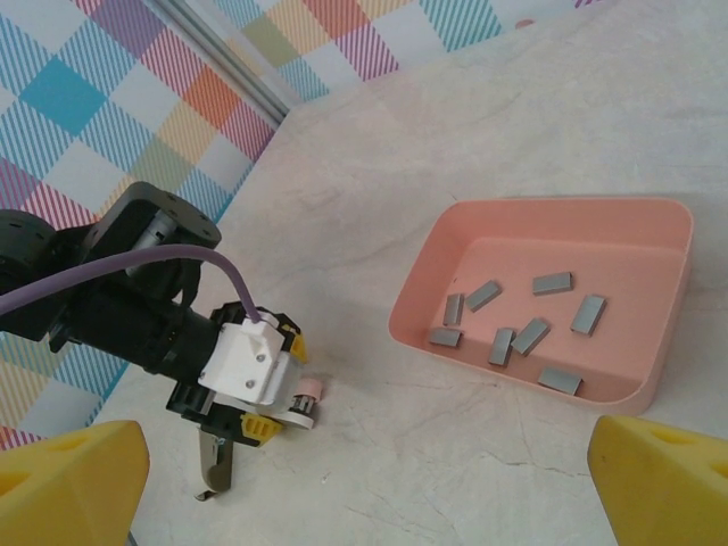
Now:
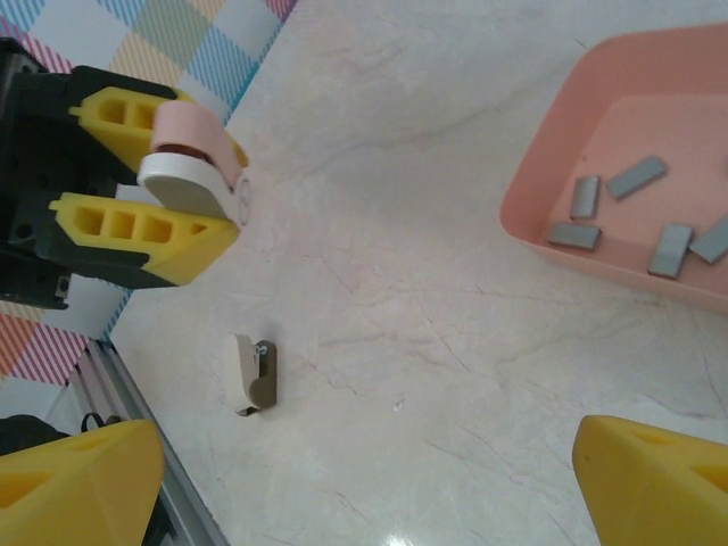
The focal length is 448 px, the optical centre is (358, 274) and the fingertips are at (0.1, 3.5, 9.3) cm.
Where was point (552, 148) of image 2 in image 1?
[427, 275]
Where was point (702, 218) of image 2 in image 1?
[519, 323]
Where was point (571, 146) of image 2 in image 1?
[443, 272]
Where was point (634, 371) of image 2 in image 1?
[481, 435]
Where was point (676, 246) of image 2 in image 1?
[504, 343]
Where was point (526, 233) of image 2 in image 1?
[410, 338]
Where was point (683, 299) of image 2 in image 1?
[510, 381]
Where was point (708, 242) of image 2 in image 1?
[521, 340]
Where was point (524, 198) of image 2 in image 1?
[408, 312]
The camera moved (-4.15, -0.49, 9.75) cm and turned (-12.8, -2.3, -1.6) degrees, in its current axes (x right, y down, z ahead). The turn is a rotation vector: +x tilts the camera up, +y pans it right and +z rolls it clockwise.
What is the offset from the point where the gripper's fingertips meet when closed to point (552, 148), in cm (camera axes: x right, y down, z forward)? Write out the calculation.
Same point in image 1: (427, 275)
Lens distortion: small
Without the rotation = (427, 275) rotated by (12.8, 2.3, 1.6) degrees = (449, 175)
Disparity in x = 449 − 552 = -103 px
Pixels from centre = 449 − 358 = 91 px
Depth = (focal length × move right − pixels from centre × move ahead) / disparity = (448 × (-4.15) − 91 × 9.75) / (-103) = (-1859.2 − 887.25) / (-103) = -2746.45 / (-103) = 26.7 cm
Right of the camera = (x − centre x) × depth / focal length = (552 − 358) × 26.7 / 448 = 11.6 cm
Down from the camera = (y − centre y) × depth / focal length = (148 − 274) × 26.7 / 448 = -7.5 cm
Offset = (right, down, depth) − fingertips = (11.6, -7.5, 26.7) − (0.1, 3.5, 9.3) = (11.5, -11.0, 17.4) cm
Between the fingers? no
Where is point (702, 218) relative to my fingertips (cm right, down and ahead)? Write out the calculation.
Same point in image 1: (519, 323)
Lens distortion: small
Without the rotation = (519, 323) rotated by (12.8, 2.3, 1.6) degrees = (540, 227)
Disparity in x = 540 − 702 = -162 px
Pixels from centre = 540 − 358 = 182 px
Depth = (focal length × move right − pixels from centre × move ahead) / disparity = (448 × (-4.15) − 182 × 9.75) / (-162) = (-1859.2 − 1774.5) / (-162) = -3633.7 / (-162) = 22.4 cm
Right of the camera ≈ 17.4 cm
Down from the camera ≈ -2.8 cm
Offset = (right, down, depth) − fingertips = (17.4, -2.8, 22.4) − (0.1, 3.5, 9.3) = (17.3, -6.3, 13.1) cm
Between the fingers? no
